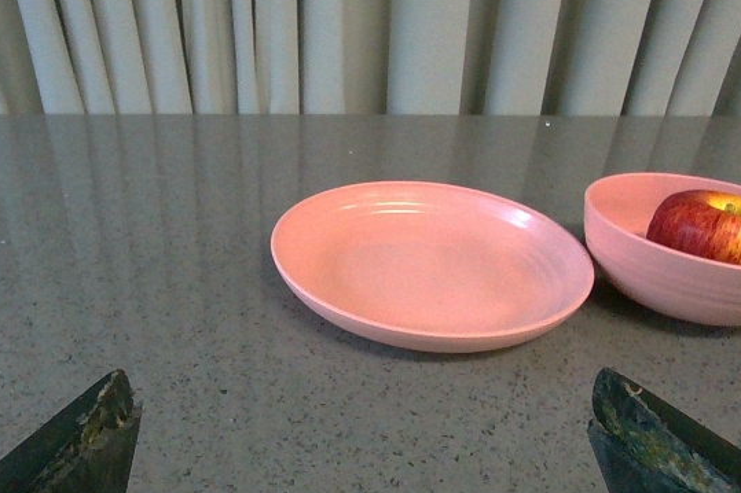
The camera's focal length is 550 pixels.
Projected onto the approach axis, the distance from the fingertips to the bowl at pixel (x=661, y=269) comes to 16.5 centimeters.
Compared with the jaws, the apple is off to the right.
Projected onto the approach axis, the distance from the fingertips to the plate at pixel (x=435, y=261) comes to 24.2 centimeters.
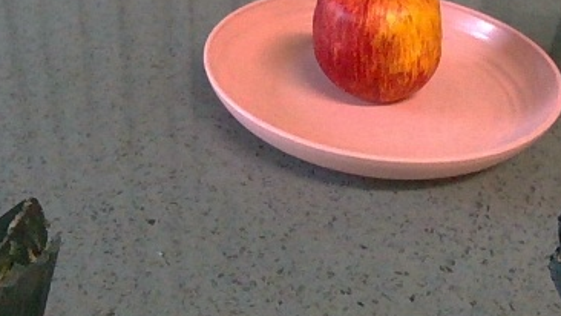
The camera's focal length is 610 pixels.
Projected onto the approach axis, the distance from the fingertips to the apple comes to 19.7 centimeters.
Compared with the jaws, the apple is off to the right.
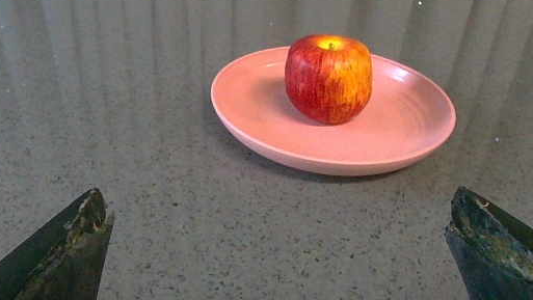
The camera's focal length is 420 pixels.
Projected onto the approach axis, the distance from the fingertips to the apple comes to 19.6 centimeters.
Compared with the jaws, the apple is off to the right.
